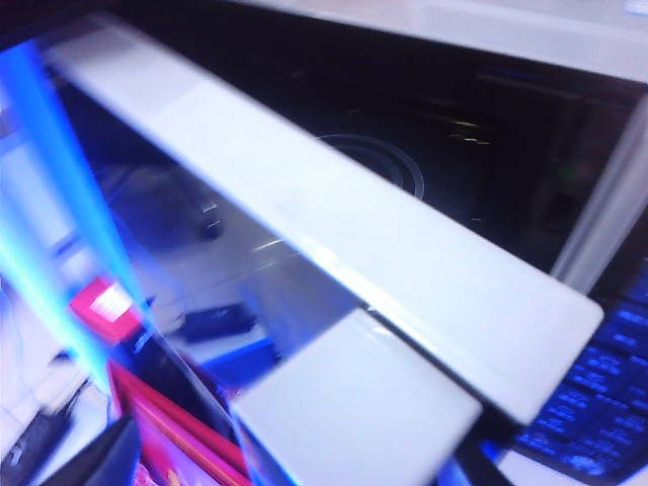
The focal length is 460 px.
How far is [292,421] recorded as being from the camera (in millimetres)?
85

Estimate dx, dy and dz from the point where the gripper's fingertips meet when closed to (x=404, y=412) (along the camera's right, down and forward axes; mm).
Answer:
(23, -5, -9)

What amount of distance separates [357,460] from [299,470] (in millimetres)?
10

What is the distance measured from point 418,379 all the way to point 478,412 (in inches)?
0.49

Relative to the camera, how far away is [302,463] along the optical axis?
8.0cm

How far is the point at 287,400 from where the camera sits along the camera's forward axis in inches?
3.46

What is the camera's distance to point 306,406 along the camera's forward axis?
87 mm

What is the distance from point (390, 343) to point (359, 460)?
24mm

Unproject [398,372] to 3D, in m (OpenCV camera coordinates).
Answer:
(0.014, 0.026, 0.092)

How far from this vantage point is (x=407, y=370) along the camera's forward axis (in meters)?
0.092

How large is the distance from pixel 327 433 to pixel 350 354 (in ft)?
0.054

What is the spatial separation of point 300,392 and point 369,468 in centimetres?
1.8

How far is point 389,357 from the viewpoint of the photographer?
9.4cm

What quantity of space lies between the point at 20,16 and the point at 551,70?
0.202 m

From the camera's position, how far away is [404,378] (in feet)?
0.299

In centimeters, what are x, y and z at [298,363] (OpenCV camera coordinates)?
(-0.6, 2.5, 9.3)

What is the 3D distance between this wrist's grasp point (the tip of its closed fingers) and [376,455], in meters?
0.022

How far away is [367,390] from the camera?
8.9 cm

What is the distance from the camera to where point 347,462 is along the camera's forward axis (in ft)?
0.263

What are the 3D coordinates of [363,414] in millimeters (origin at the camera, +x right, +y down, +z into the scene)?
(6, 32, 86)
